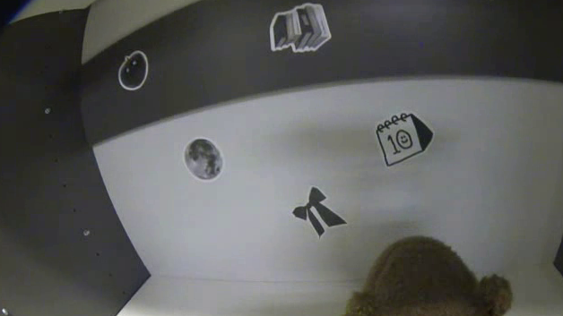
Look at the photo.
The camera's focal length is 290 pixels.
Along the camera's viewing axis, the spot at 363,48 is 19.9 centimeters out.
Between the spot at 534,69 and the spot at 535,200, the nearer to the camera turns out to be the spot at 534,69.
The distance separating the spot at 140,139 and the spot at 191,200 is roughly 9.4 centimeters.
